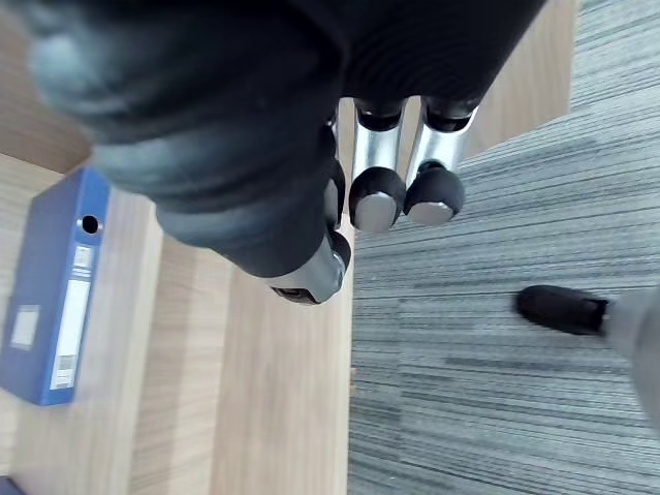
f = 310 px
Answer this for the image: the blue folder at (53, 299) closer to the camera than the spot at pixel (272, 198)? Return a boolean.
false
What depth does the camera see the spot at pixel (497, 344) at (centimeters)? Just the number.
54.2
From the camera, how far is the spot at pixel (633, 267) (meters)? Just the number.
0.468
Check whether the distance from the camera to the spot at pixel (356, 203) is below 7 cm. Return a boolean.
false
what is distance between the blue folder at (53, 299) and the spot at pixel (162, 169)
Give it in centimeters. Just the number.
43.6
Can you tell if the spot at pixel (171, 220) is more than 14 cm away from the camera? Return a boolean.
false
